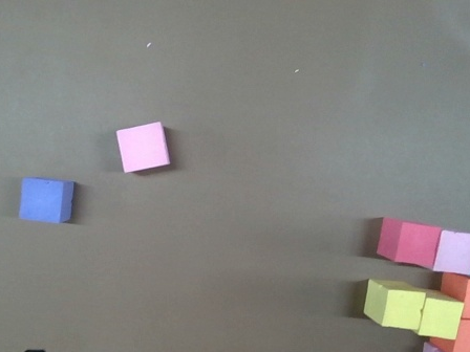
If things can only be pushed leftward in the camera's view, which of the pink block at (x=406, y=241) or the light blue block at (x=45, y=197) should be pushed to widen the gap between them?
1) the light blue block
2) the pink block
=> 1) the light blue block
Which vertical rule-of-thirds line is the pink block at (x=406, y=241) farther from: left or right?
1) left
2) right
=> 1) left
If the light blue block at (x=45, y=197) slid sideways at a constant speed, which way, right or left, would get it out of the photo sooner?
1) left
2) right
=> 1) left
